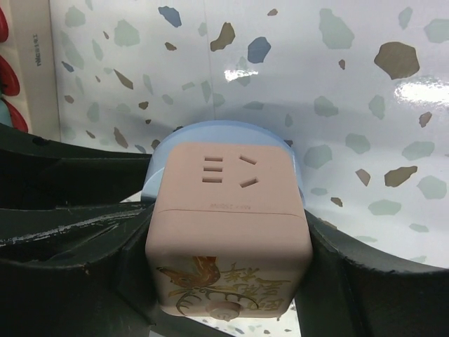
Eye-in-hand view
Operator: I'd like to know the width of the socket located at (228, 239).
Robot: 0.055 metres
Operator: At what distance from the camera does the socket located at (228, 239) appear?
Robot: 0.090 metres
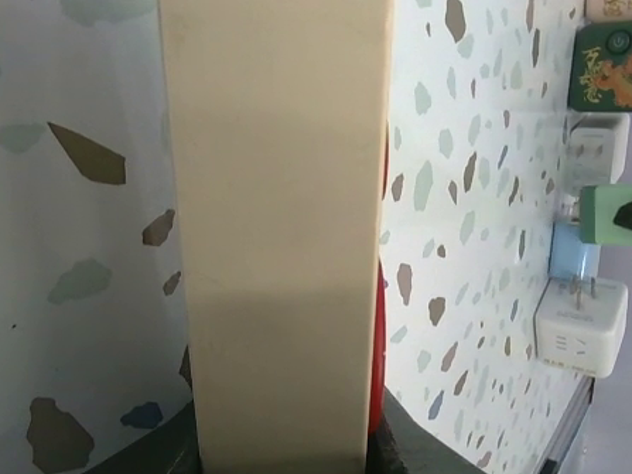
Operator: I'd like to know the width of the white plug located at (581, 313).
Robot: 0.061 metres
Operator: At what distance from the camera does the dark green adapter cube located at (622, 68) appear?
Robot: 0.360 metres
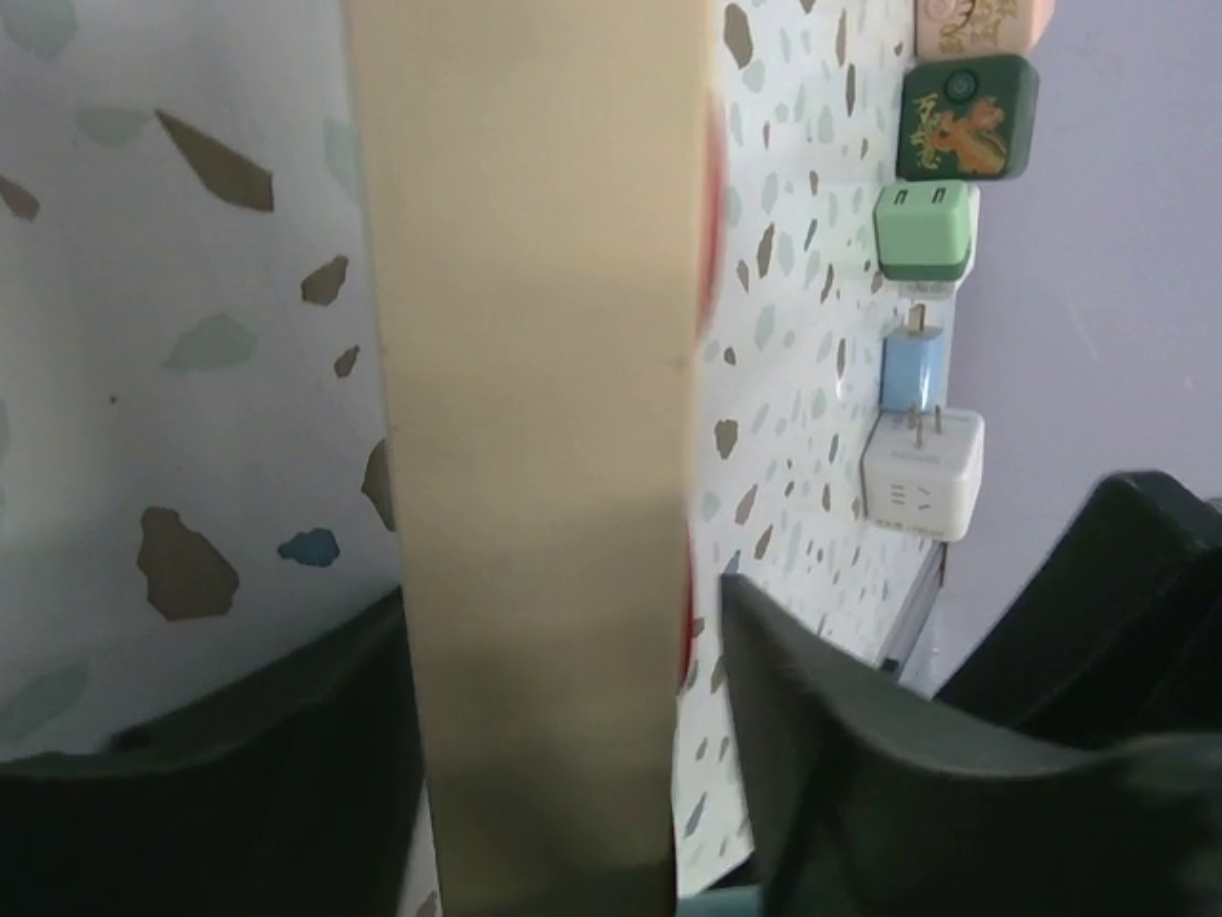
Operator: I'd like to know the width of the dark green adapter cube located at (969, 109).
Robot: 0.063 metres
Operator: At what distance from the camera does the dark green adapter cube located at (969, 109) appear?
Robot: 0.363 metres
